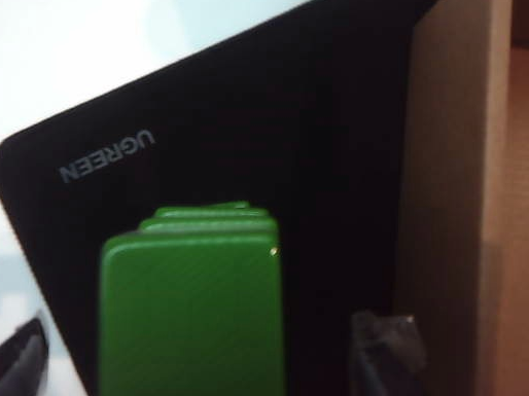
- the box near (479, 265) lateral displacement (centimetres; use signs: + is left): -7
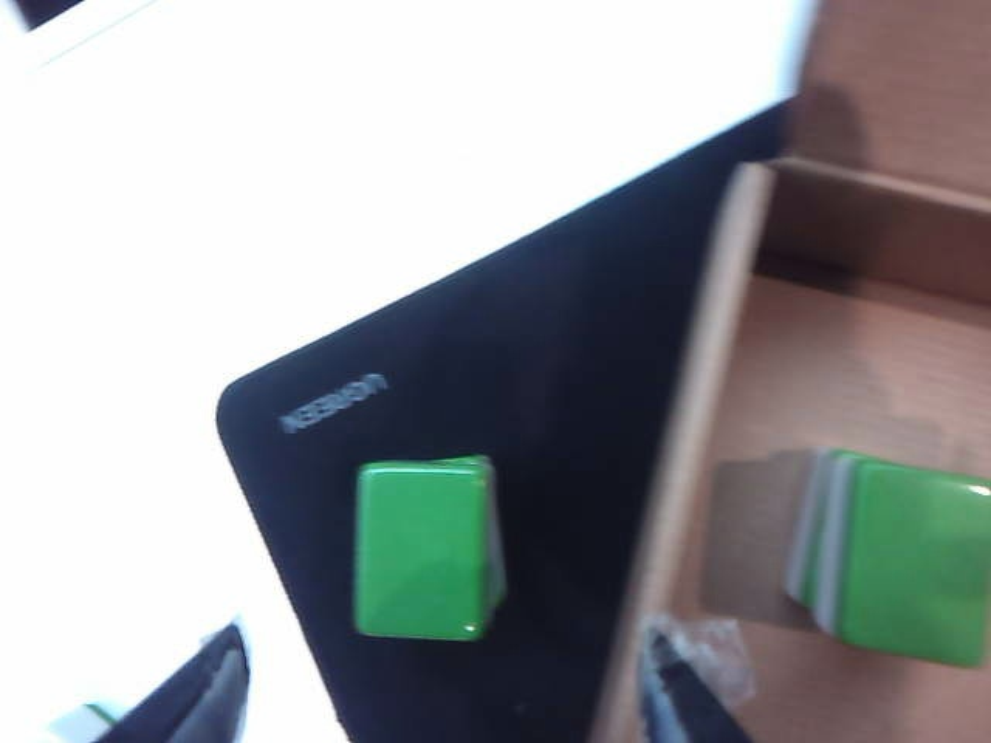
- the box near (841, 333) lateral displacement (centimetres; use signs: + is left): -11
